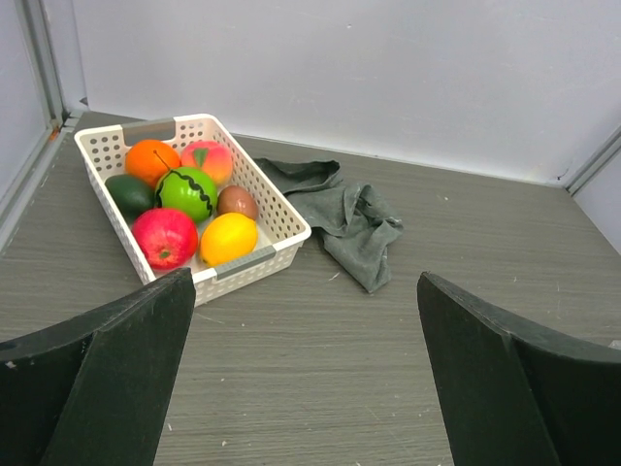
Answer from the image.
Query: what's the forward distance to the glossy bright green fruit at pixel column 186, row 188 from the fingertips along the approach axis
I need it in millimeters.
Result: 279
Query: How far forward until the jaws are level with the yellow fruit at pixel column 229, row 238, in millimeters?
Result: 222
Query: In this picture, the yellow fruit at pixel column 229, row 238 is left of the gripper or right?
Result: left
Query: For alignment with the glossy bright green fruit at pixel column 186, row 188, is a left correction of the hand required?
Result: Yes.
